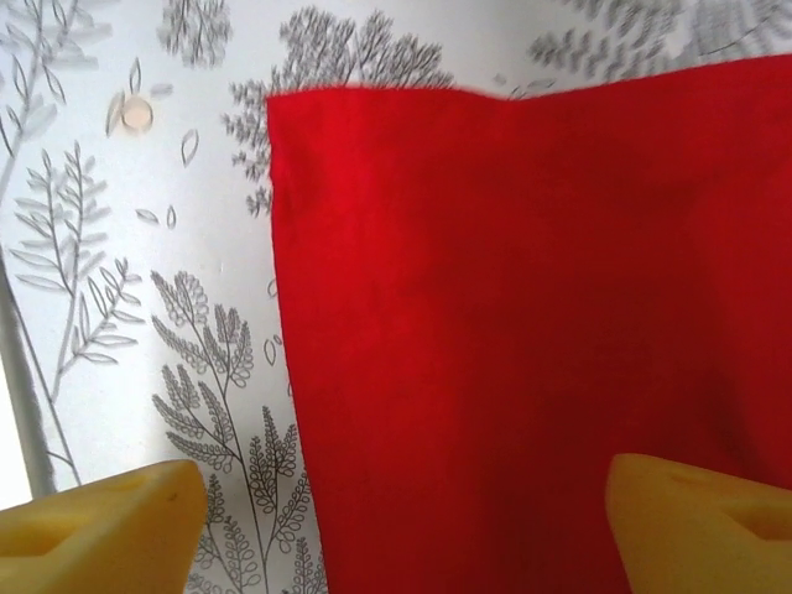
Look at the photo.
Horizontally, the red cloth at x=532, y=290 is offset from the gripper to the right.
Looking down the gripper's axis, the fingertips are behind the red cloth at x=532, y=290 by 4.2 centimeters.
